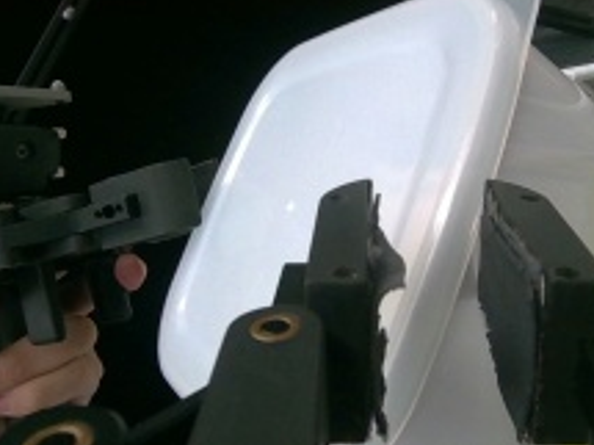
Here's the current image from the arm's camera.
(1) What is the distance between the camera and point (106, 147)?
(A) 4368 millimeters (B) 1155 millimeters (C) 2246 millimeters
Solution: B
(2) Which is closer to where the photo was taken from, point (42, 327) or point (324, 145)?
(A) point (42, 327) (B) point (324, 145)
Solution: B
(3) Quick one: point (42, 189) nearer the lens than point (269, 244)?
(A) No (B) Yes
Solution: A
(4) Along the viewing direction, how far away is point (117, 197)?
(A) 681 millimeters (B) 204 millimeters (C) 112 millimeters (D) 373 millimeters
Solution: B
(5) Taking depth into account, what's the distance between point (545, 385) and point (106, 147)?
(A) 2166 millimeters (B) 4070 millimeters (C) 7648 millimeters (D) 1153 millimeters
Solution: D
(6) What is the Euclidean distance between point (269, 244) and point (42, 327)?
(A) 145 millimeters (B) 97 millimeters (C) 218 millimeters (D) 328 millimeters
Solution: B
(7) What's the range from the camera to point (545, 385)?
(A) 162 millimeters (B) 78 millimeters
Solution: B
